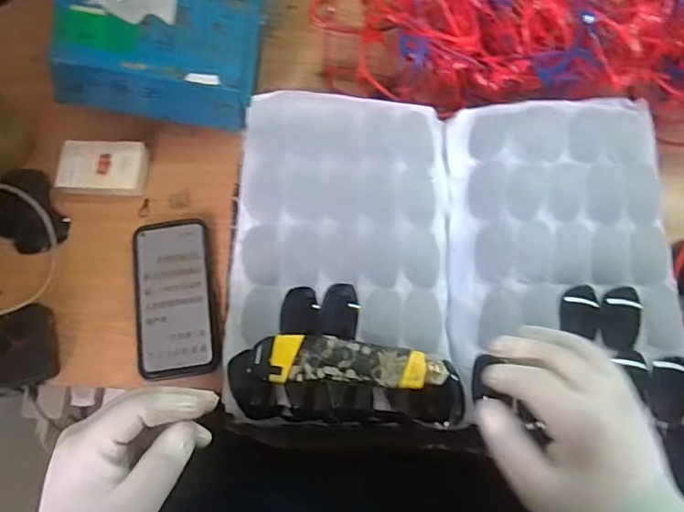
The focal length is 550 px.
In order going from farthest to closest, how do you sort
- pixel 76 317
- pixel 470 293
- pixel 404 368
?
1. pixel 76 317
2. pixel 470 293
3. pixel 404 368

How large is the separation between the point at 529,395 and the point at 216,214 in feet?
1.28

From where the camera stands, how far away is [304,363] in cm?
44.0

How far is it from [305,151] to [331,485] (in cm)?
31.9

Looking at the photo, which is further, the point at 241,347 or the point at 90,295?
the point at 90,295

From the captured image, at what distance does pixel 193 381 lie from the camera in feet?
1.79

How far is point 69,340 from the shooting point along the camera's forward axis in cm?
57.5

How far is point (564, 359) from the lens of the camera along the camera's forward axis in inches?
13.58

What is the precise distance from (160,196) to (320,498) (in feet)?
1.19

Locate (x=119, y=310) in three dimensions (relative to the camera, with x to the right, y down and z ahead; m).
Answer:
(-0.243, 0.059, 0.599)

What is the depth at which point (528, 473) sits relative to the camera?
1.091ft

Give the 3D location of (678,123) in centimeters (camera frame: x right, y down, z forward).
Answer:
(37.9, -14.9, 61.7)

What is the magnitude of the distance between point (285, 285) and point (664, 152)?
0.46 m

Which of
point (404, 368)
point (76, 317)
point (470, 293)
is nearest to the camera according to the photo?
point (404, 368)

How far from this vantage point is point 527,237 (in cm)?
48.4

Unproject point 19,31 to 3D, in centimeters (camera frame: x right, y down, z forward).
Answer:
(-40.0, -27.8, 67.9)

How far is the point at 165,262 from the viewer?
583mm

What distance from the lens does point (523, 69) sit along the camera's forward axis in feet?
1.79

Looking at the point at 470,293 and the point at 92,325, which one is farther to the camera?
the point at 92,325

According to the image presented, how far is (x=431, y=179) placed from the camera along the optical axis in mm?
510

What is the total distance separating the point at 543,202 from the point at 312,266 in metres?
0.22

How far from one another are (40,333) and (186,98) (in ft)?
0.93

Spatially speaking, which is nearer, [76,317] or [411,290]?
[411,290]
